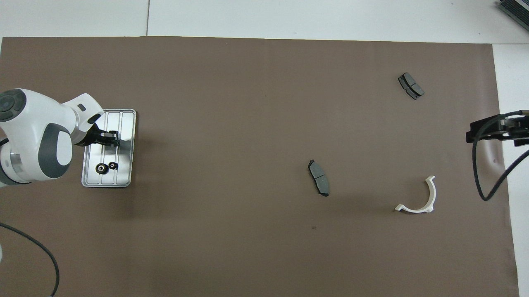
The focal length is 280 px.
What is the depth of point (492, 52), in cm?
92.7
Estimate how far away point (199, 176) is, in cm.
86.6
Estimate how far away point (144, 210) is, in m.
0.848
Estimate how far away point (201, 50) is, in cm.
92.5
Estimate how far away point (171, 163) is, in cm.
86.7
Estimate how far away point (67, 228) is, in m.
0.831
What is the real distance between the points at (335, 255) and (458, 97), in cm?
62.9
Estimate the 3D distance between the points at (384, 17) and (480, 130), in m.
0.612
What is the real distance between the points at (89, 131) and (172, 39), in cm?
40.9
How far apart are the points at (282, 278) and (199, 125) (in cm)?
52.4
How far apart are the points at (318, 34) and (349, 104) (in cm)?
25.8
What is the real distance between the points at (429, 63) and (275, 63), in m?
0.507
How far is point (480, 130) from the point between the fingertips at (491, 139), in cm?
8.0
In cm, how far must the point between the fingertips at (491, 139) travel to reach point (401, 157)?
34.2
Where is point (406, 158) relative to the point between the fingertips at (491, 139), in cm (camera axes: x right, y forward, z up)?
0.6, 34.1, -4.9
